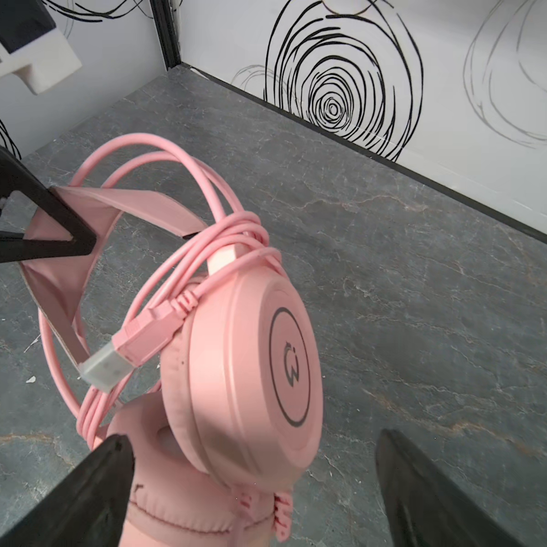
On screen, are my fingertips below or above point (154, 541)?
Above.
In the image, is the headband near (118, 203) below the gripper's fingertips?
Nope.
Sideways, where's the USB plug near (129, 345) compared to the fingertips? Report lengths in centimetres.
4.8cm to the left.
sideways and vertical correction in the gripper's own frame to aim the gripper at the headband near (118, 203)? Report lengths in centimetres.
7.8cm to the left, then 3.9cm up.
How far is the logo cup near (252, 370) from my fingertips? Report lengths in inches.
Roughly 1.1in.
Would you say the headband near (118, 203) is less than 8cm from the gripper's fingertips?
Nope.
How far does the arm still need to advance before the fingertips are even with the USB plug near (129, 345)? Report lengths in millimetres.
Roughly 36mm.
